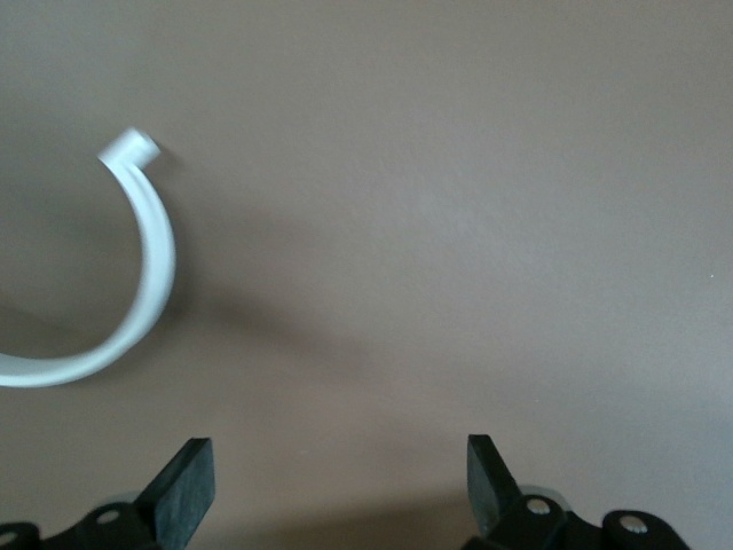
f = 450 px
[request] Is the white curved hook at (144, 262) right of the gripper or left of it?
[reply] Left
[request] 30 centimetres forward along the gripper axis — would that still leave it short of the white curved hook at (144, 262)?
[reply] No
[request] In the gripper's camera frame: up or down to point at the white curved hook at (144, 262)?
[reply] Up
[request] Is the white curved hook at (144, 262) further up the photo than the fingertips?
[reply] Yes
